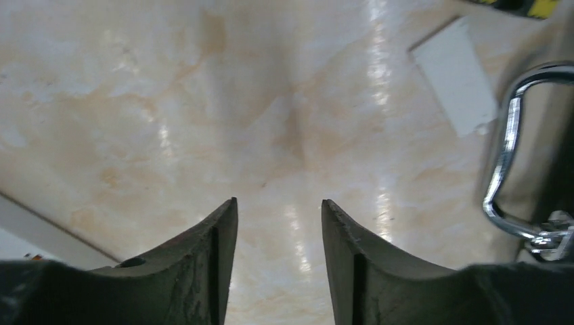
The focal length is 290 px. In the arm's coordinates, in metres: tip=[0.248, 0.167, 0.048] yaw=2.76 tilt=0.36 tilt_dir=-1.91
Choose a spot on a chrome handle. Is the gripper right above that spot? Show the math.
Chrome handle: at (553, 72)
Where the gripper would land: (281, 169)
Gap right in the image ≈ 0.124 m
Gap up in the image ≈ 0.064 m
Image right, in the arm's axes = (cos(yaw), sin(yaw)) = (cos(2.76), sin(2.76)) = (-0.928, 0.372)
Image up, in the arm's axes = (-sin(yaw), cos(yaw)) = (-0.372, -0.928)
Move = gap right × image right + gap up × image up = 0.124 × (-0.928, 0.372) + 0.064 × (-0.372, -0.928) = (-0.139, -0.013) m
Target = tip + move = (0.248, 0.167) + (-0.139, -0.013) = (0.109, 0.154) m
Length of the move = √((-0.139)² + (-0.013)²) = 0.140 m
Lined up (within 0.02 m)? 0.140 ≥ 0.02, so no
